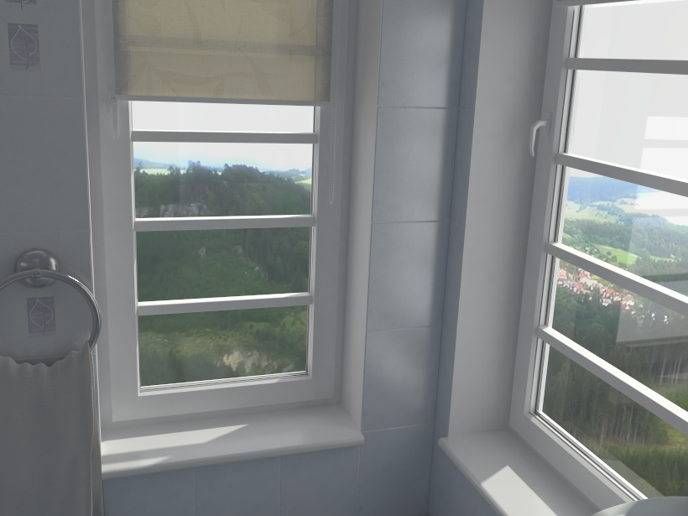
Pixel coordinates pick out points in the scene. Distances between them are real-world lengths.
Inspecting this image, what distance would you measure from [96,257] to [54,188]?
33cm

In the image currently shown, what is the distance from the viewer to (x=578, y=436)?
6.55ft

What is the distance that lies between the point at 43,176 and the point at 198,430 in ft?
2.95

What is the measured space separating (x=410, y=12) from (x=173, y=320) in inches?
44.5

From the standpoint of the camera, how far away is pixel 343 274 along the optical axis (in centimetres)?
240

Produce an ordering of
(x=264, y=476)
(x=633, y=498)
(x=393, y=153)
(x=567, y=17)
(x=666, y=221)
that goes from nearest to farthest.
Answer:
1. (x=666, y=221)
2. (x=633, y=498)
3. (x=567, y=17)
4. (x=393, y=153)
5. (x=264, y=476)

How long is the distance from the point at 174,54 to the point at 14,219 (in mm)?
600

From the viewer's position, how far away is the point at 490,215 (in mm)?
2150

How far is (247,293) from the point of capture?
2.31 metres

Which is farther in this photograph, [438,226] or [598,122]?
[438,226]

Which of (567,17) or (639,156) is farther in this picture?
(567,17)

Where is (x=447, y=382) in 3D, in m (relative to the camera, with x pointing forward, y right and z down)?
(2.29, 0.32, 0.38)

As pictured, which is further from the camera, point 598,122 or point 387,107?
point 387,107

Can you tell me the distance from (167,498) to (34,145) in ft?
3.47

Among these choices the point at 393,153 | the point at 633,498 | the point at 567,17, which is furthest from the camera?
the point at 393,153

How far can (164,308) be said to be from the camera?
2.24 meters

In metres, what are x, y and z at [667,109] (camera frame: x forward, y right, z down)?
(1.62, 0.72, -0.33)

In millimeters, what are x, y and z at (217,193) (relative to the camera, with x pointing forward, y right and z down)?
(2201, -370, -190)

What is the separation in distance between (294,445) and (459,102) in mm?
1120

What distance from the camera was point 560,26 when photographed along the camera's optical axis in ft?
6.46

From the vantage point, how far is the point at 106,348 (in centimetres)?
223

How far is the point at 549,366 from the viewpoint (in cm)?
212

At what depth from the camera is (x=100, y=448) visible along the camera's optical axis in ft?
6.83
